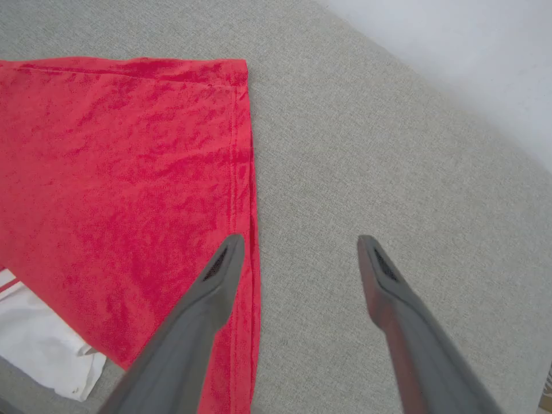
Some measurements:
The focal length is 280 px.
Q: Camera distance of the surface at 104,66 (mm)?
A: 260 millimetres
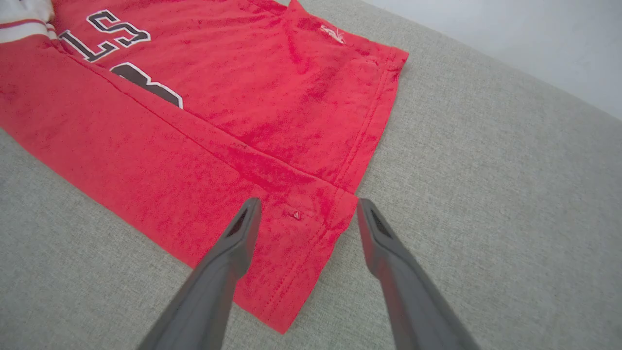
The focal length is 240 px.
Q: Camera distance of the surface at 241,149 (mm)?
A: 175 millimetres
